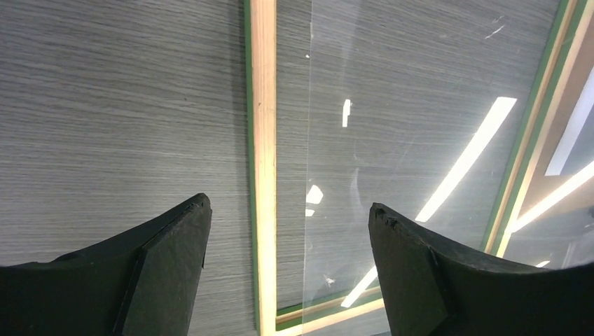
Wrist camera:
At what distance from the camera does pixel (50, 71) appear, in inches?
~6.8 inches
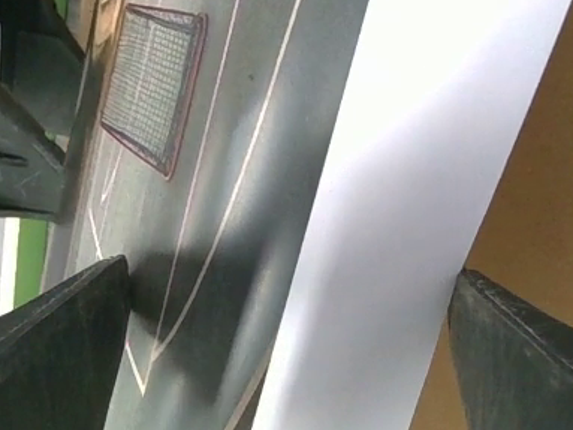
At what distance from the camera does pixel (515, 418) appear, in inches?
~4.1 inches
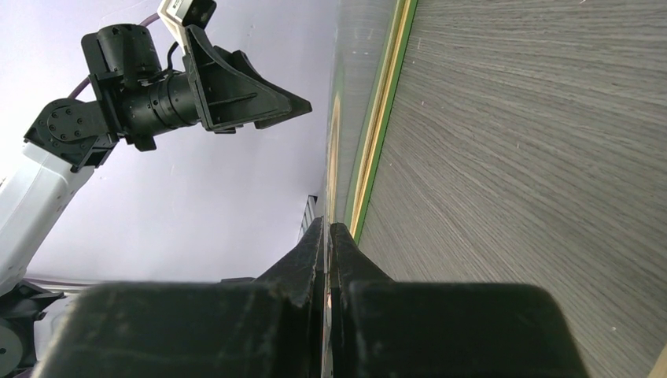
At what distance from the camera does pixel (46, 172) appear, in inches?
~14.4 inches
